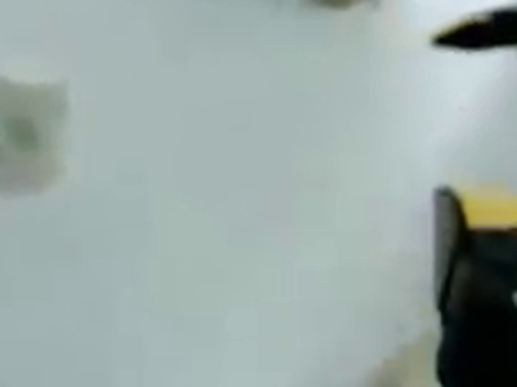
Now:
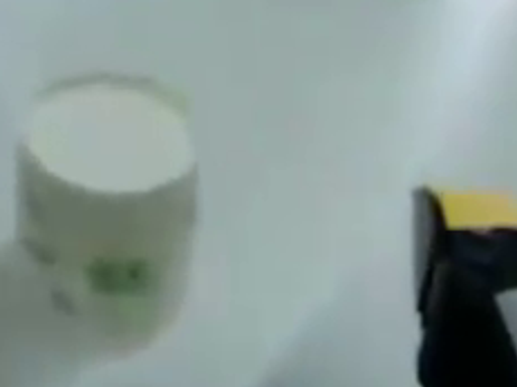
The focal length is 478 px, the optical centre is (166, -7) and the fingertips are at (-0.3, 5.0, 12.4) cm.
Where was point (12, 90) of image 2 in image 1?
out of view
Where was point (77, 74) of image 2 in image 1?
[43, 98]
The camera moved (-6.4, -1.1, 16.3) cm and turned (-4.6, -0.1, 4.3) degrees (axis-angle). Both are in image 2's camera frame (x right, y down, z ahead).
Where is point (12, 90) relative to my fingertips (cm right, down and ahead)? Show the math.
Same point in image 1: out of view, so can't triangulate
Estimated depth ≈ 26.2 cm
Right of the camera ≈ -8.9 cm
Down from the camera ≈ 5.6 cm
Offset = (right, down, depth) - fingertips = (-8.9, 5.6, 26.2) - (-0.3, 5.0, 12.4) = (-8.6, 0.6, 13.8) cm
Between the fingers? no
